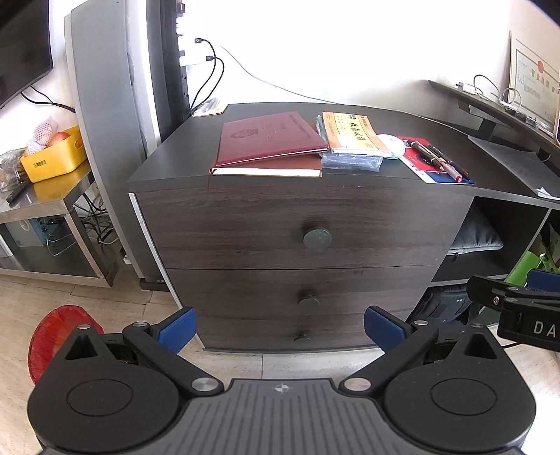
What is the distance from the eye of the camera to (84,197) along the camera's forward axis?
81.7 cm

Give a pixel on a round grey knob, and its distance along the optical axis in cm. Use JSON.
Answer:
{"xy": [317, 239], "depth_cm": 39.4}

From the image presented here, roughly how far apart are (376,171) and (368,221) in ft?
0.270

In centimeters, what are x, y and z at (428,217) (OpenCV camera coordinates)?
(23.9, -4.9, 38.0)

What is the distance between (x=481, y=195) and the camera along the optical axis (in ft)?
1.132

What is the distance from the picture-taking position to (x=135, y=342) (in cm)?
7.6

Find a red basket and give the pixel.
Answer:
[60,336]

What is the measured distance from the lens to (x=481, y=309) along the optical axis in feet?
2.166

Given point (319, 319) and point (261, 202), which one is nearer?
point (261, 202)

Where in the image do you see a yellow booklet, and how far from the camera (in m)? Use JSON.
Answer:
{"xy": [354, 133], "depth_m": 0.361}

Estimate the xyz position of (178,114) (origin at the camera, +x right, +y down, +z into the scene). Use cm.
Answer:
(-28.2, -35.4, 59.4)

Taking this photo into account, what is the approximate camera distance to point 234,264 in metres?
0.454

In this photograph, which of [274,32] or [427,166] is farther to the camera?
[274,32]

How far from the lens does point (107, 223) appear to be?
0.847m

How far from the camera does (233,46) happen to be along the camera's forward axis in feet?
1.753

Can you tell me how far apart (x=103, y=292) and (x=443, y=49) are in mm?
1480

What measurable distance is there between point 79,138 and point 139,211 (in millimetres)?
545

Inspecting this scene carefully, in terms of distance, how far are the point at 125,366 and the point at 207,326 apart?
59.6 centimetres

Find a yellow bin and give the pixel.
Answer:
(53, 158)

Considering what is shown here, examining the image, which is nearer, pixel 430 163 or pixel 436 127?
pixel 430 163

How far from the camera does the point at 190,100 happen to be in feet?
1.979

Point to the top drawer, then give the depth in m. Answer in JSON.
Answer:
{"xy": [301, 228], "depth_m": 0.398}
